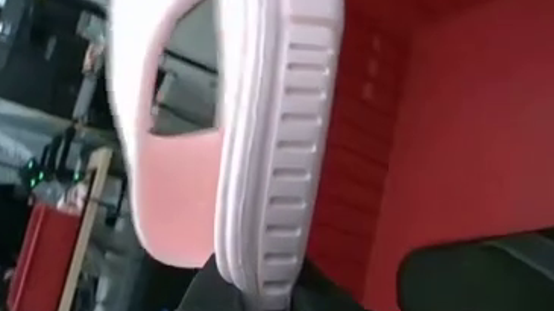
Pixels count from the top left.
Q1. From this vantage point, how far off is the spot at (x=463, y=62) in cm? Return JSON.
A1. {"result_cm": 59.9}

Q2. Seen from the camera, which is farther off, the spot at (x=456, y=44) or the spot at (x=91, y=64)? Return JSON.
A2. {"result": "spot at (x=91, y=64)"}

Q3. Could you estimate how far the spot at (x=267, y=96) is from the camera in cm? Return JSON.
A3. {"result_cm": 8.3}

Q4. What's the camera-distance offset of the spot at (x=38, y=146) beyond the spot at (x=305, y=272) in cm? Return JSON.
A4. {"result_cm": 294.0}

